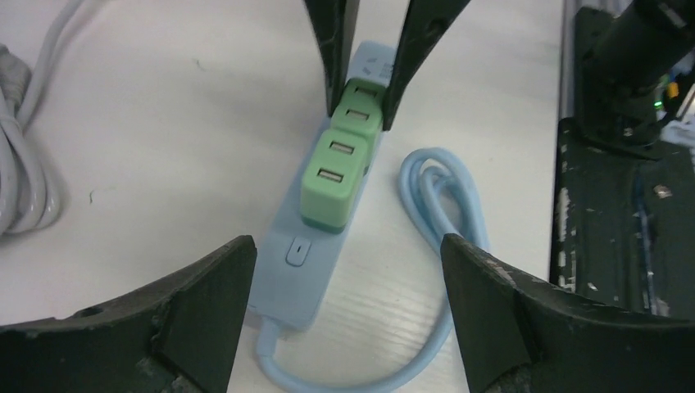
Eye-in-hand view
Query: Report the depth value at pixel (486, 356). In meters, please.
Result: Approximately 0.102 m
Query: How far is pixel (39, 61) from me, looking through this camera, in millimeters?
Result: Approximately 264 mm
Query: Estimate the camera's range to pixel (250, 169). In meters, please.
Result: Approximately 0.254 m
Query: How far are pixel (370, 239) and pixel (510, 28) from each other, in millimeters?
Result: Approximately 287 mm
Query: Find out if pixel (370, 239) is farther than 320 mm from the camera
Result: No
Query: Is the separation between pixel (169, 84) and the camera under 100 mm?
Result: No
